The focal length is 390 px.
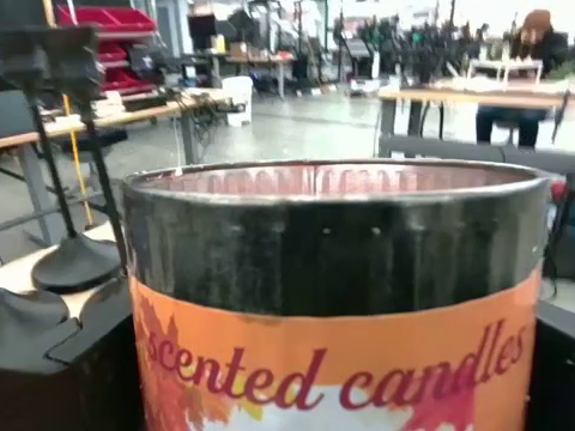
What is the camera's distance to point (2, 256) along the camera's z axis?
216.1cm

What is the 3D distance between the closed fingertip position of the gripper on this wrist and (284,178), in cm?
3.1

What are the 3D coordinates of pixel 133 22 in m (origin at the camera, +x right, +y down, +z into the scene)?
(-1.919, -2.406, 4.744)

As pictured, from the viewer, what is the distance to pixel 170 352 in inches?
2.38

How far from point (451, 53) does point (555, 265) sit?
4.916 feet

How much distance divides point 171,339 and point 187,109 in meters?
2.789

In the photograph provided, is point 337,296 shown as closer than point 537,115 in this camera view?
Yes

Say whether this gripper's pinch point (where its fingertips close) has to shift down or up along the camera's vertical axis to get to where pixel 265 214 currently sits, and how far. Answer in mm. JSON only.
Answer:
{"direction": "up", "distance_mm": 20}

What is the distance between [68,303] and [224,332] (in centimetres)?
25.3

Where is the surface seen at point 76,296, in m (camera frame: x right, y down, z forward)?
(-0.150, 0.057, 0.267)

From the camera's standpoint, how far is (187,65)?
4727 mm

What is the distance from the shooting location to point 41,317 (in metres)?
0.231

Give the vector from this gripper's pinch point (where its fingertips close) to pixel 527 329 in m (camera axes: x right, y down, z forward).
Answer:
(0.032, -0.001, -0.045)

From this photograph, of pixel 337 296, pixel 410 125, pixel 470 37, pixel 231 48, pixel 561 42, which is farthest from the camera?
pixel 231 48

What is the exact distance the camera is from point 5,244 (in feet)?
7.452

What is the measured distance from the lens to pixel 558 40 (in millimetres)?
2226

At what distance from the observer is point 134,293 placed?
0.069m

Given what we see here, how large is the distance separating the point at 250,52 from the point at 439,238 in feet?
20.172

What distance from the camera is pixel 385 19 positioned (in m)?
5.095

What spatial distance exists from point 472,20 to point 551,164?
152.3 centimetres

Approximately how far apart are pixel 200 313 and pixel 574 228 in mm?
2310

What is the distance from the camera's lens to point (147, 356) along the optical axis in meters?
0.065

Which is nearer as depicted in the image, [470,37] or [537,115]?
[470,37]

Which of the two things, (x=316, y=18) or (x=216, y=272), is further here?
(x=316, y=18)

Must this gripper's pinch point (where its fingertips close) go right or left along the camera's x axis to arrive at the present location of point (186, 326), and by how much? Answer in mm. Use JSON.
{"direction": "left", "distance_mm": 22}

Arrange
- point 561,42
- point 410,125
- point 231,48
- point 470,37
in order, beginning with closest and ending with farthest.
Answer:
point 561,42
point 470,37
point 410,125
point 231,48

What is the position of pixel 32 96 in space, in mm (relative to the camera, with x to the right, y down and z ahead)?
(-164, -77, 243)
